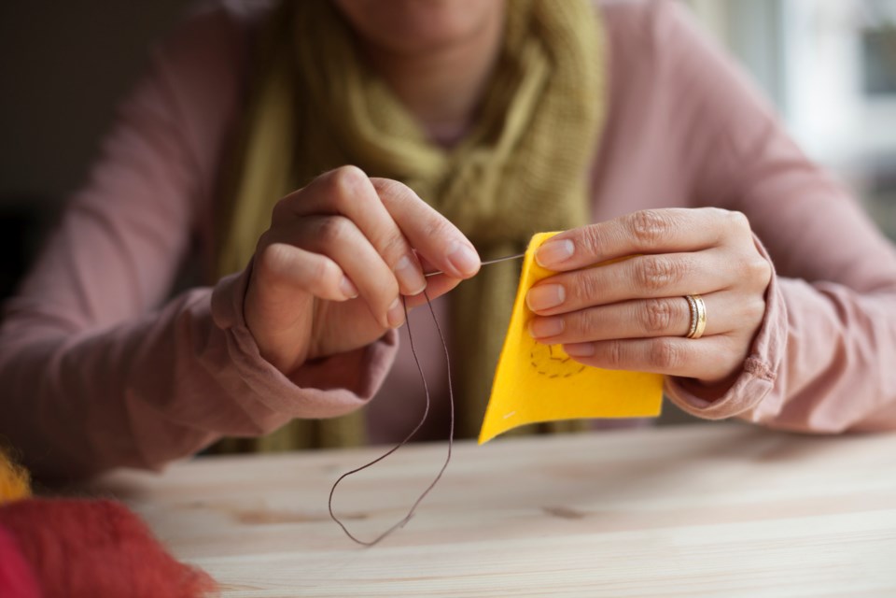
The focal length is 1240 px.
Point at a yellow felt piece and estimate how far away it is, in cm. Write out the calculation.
Position in the image: (557, 375)
Edges: (505, 343), (654, 416)
Span in the image = √((654 − 505)² + (416 − 343)²) = 166 px
Actual span ≈ 7.4 cm
Depth = focal length × actual span / span in the image = 1240 × 7.4 / 166 = 55.3 cm
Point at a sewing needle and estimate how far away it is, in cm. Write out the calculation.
Position in the image: (484, 263)
Edges: (423, 275), (525, 254)
Span in the image = √((525 − 423)² + (275 − 254)²) = 104 px
Actual span ≈ 4.1 cm
Depth = focal length × actual span / span in the image = 1240 × 4.1 / 104 = 48.9 cm
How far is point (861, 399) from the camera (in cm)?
63.8
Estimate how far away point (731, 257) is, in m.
0.538
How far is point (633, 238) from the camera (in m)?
0.521
